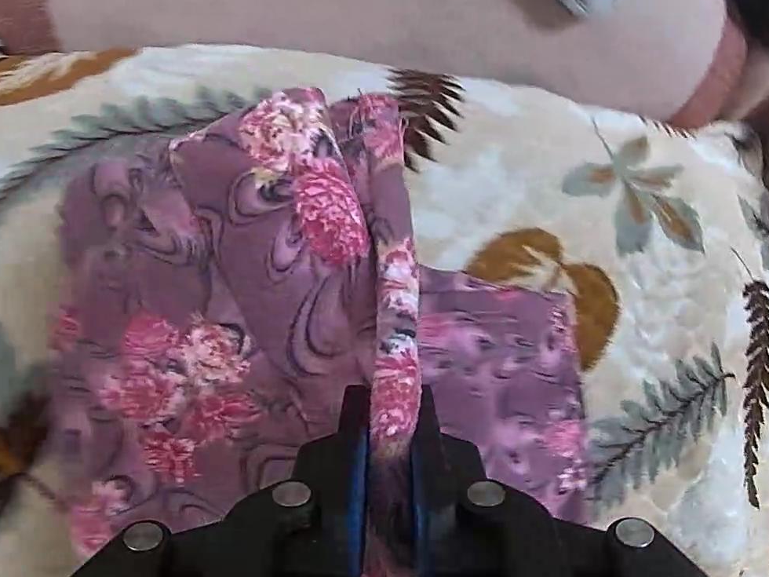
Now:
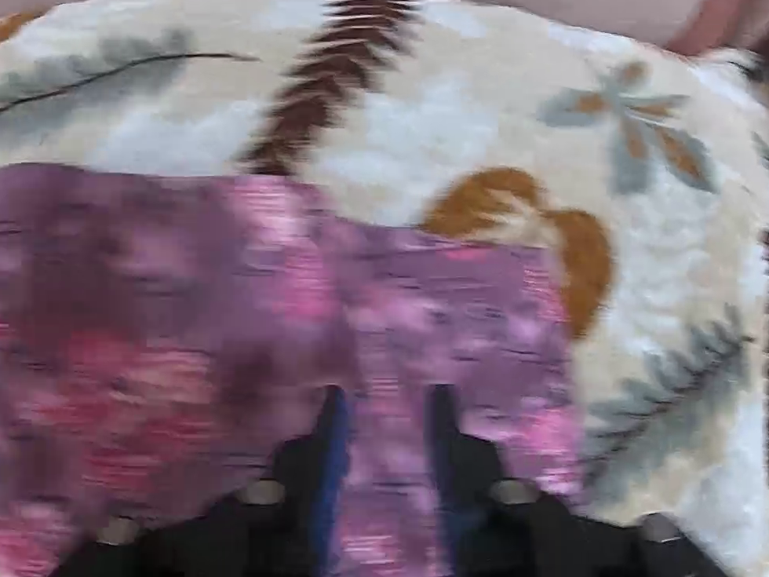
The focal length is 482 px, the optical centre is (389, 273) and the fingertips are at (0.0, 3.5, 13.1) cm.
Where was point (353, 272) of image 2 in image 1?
[422, 304]
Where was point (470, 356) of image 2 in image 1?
[508, 375]
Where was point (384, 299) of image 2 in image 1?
[444, 327]
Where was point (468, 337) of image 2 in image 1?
[506, 361]
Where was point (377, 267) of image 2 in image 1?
[439, 301]
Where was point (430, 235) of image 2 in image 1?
[476, 280]
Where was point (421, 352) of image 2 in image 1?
[472, 370]
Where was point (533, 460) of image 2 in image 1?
[555, 460]
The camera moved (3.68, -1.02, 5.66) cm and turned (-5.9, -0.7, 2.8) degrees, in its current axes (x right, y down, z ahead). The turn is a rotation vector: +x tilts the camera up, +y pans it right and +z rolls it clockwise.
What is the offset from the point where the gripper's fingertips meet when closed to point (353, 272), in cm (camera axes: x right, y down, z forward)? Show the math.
In image 1: (422, 304)
Lens distortion: small
With the camera's turn undone = (422, 304) rotated by (5.9, 0.7, -2.8) degrees = (428, 253)
Disparity in x = 428 - 353 = 75 px
Pixels from centre = 428 - 389 = 39 px
Depth = (focal length * move right - pixels from centre * move ahead) / disparity = (482 * 3.68 - 39 * 5.66) / 75 = (1773.76 - 220.74) / 75 = 1553.02 / 75 = 20.7 cm
Right of the camera = (x - centre x) * depth / focal length = (353 - 389) * 20.7 / 482 = -1.5 cm
Down from the camera = (y - centre y) * depth / focal length = (272 - 273) * 20.7 / 482 = 0.0 cm
Offset = (right, down, depth) - fingertips = (-1.5, 0.0, 20.7) - (0.0, 3.5, 13.1) = (-1.5, -3.5, 7.6) cm
Between the fingers? no
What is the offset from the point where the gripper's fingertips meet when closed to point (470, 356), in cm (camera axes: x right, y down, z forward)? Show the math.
In image 1: (508, 375)
Lens distortion: too large to triangulate
Depth: about 21.1 cm
Right of the camera = (x - centre x) * depth / focal length = (470 - 389) * 21.1 / 482 = 3.5 cm
Down from the camera = (y - centre y) * depth / focal length = (356 - 273) * 21.1 / 482 = 3.6 cm
Offset = (right, down, depth) - fingertips = (3.5, 3.6, 21.1) - (0.0, 3.5, 13.1) = (3.5, 0.1, 8.0) cm
Between the fingers? no
